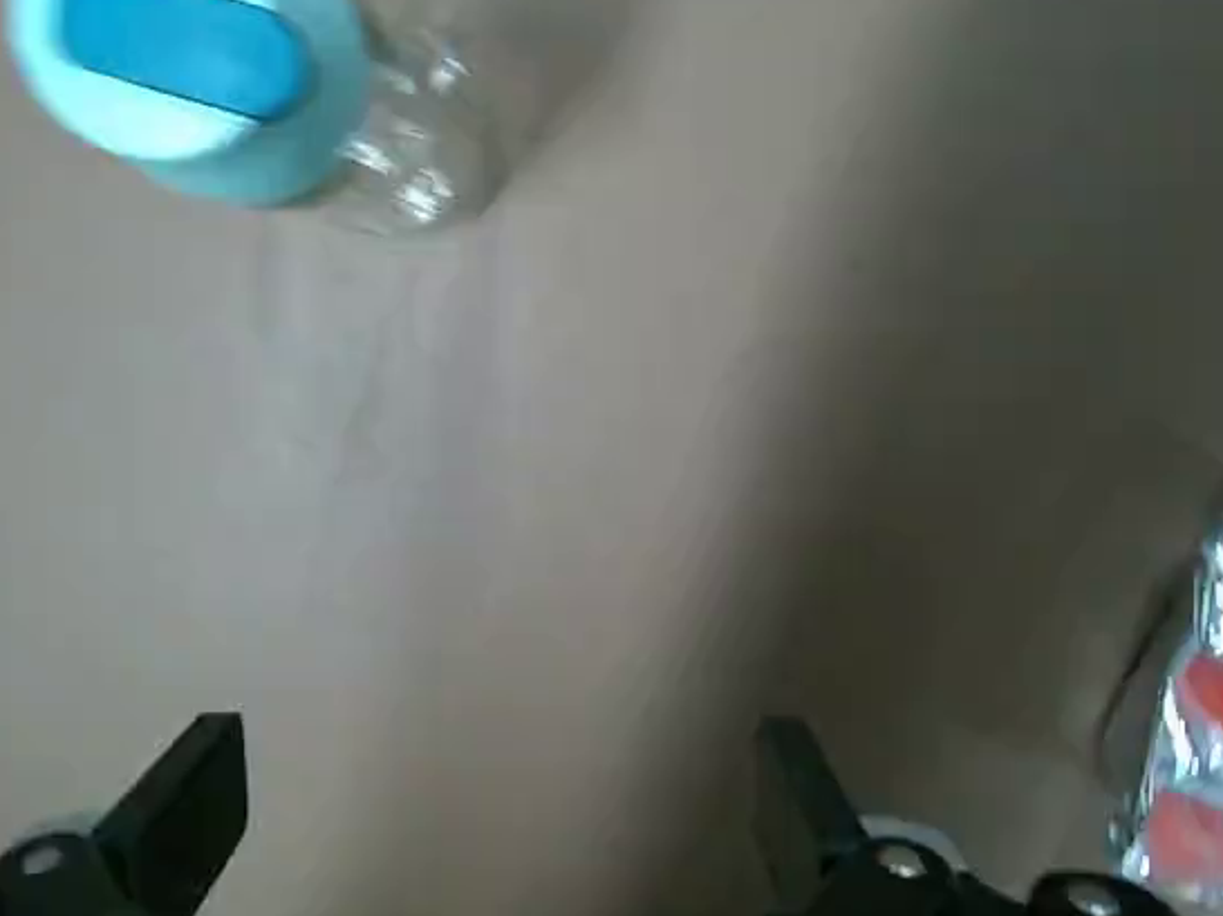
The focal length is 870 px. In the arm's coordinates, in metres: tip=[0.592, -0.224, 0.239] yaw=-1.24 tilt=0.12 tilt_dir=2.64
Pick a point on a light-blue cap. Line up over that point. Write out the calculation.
Light-blue cap: at (169, 41)
Where the gripper would land: (591, 449)
Offset right in the picture: about -0.078 m
Offset up in the picture: about 0.129 m
Picture right, in the arm's axes = (cos(yaw), sin(yaw)) = (cos(-1.24), sin(-1.24)) = (0.325, -0.946)
Picture up, in the arm's axes = (-sin(yaw), cos(yaw)) = (0.946, 0.325)
Move = offset right * picture right + offset up * picture up = -0.078 * (0.325, -0.946) + 0.129 * (0.946, 0.325) = (0.097, 0.116) m
Goal = tip + move = (0.592, -0.224) + (0.097, 0.116) = (0.689, -0.108) m
Distance to move = sqrt(0.097^2 + 0.116^2) = 0.151 m
Lined up to begin with (within 0.02 m)? 0.151 >= 0.02, so no
